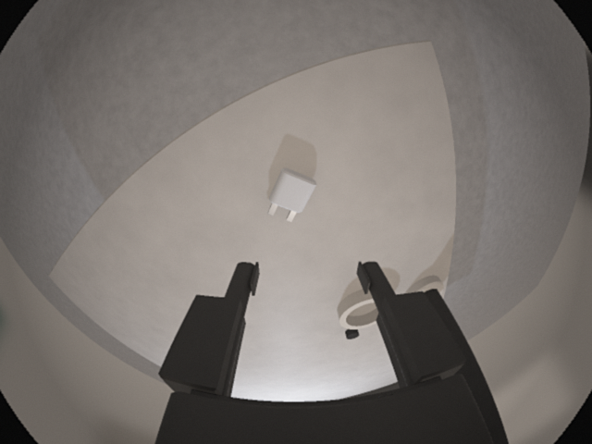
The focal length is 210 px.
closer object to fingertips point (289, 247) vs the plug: plug
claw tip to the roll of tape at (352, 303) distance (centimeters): 22.6
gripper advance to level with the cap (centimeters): 15.4
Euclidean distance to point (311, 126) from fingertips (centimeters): 13.6
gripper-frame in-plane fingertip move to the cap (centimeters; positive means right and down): (+11.0, +28.8)
